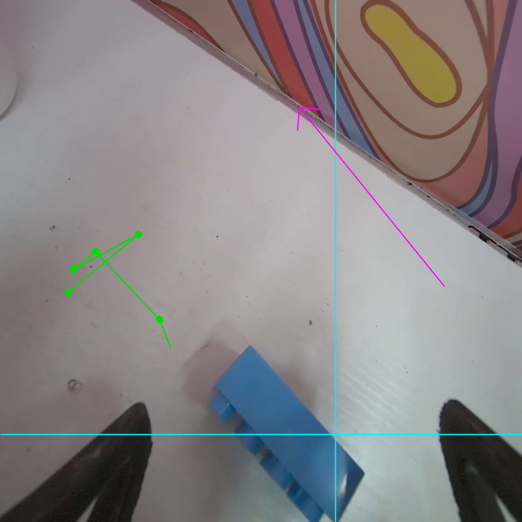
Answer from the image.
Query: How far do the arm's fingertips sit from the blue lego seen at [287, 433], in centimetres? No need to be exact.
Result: 2
